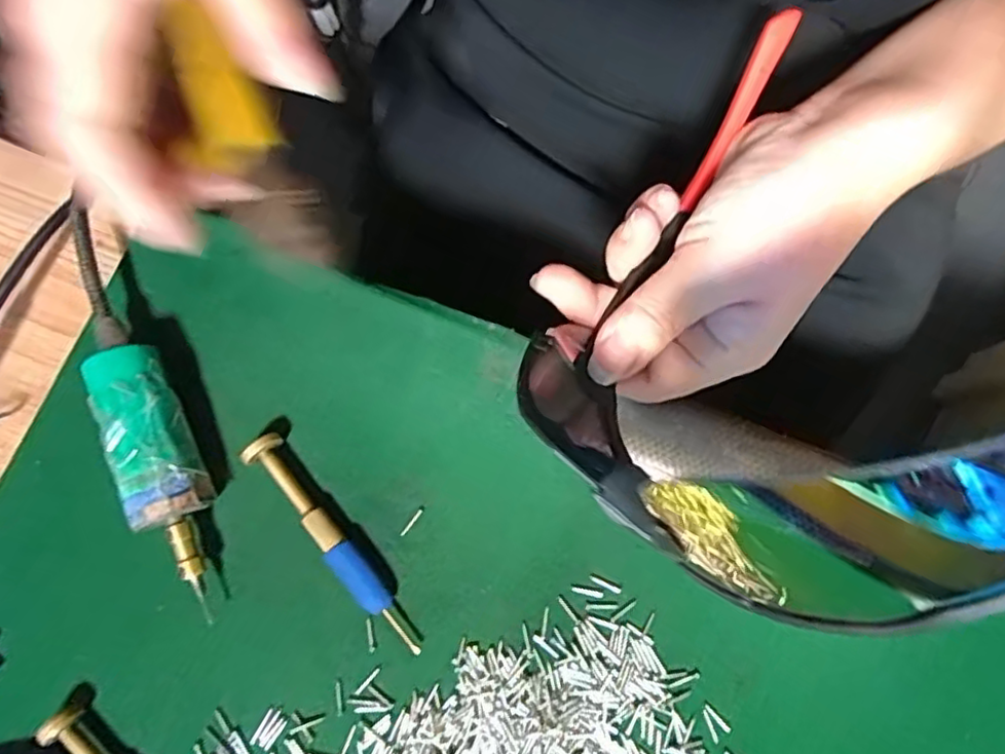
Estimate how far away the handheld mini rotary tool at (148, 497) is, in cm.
25.0
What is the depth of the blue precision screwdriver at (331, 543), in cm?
25.1
